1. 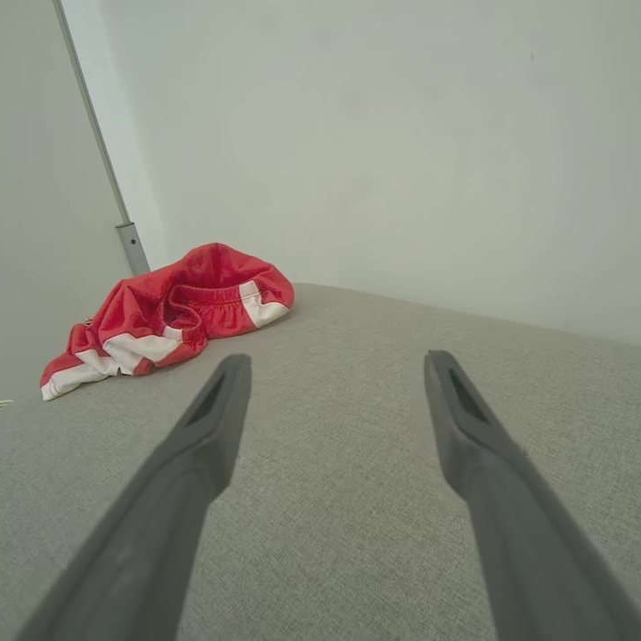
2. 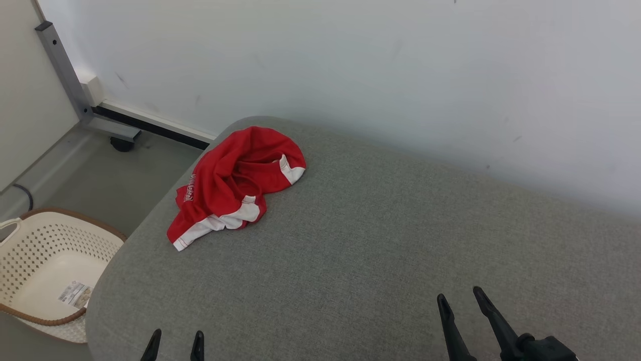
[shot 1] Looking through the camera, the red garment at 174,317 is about 459 mm away.
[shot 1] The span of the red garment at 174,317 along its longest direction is 245 mm.
